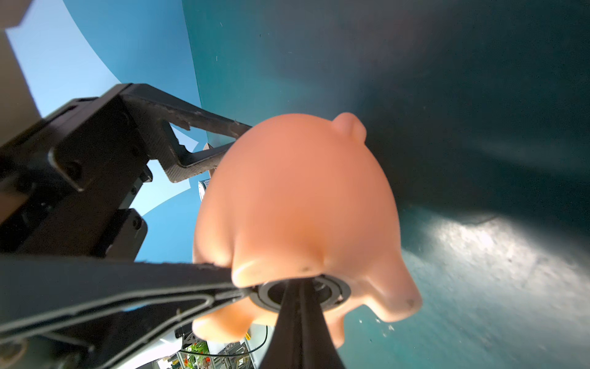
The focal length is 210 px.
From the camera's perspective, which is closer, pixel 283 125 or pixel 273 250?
pixel 273 250

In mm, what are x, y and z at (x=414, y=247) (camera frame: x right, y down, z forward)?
(72, 40, 123)

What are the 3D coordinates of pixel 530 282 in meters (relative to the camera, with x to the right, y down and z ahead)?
(0.097, 0.041, 0.084)

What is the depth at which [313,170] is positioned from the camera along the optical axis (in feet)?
0.270

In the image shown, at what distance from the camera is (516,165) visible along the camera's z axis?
0.080 meters

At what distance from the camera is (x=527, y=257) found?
0.083m

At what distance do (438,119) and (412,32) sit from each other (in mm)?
40

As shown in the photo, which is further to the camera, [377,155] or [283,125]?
[377,155]

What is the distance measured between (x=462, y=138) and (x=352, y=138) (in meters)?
0.048

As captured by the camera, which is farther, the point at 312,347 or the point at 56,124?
the point at 56,124

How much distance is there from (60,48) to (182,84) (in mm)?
201

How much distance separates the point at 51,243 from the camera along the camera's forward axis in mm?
86

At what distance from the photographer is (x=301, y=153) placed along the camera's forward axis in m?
0.085

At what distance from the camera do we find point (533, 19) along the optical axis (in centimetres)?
6.9

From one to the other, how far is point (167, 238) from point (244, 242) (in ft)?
2.241

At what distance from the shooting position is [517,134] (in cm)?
7.8

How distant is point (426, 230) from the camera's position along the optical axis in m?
0.114
